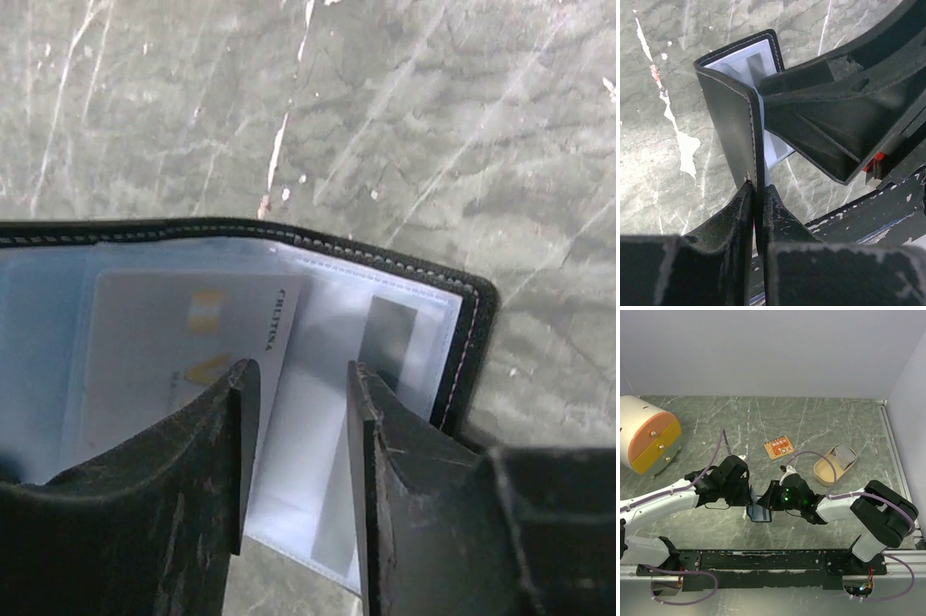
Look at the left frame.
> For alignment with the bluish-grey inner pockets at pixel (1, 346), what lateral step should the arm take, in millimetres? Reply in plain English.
Should be 59 mm left.
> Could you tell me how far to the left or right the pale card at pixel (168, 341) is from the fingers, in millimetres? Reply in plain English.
About 33 mm left, I think.
